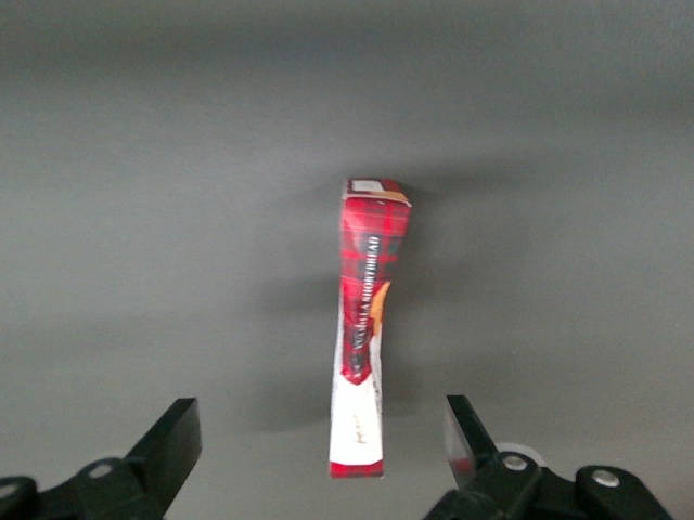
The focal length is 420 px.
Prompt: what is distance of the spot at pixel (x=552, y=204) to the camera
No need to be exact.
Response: 358 mm

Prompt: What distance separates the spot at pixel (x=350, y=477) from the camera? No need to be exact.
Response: 313 mm

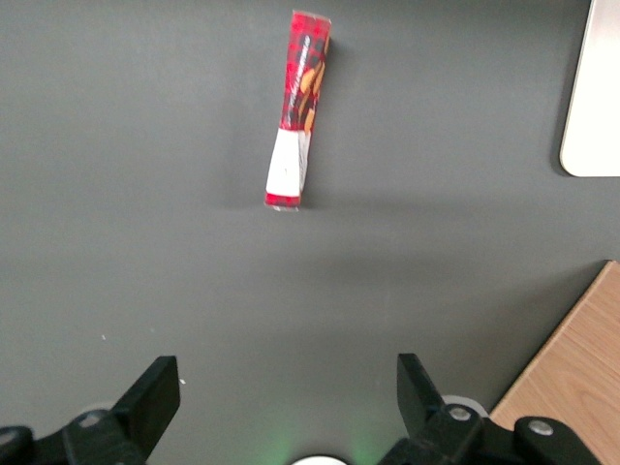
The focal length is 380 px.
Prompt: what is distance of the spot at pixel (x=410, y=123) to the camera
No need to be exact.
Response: 518 mm

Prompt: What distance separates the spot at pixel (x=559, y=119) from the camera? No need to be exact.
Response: 521 mm

